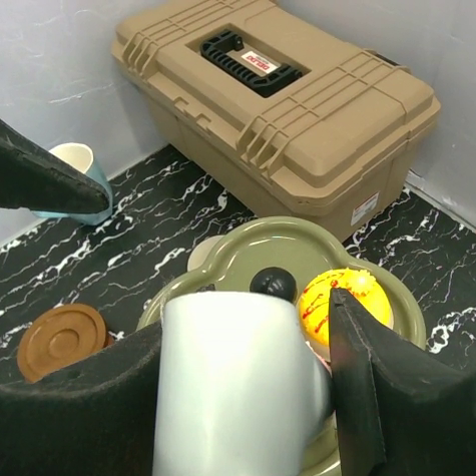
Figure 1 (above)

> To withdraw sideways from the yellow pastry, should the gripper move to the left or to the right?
Left
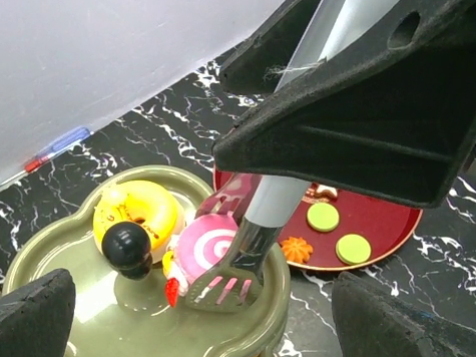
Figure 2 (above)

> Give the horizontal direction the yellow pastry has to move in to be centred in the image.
Right
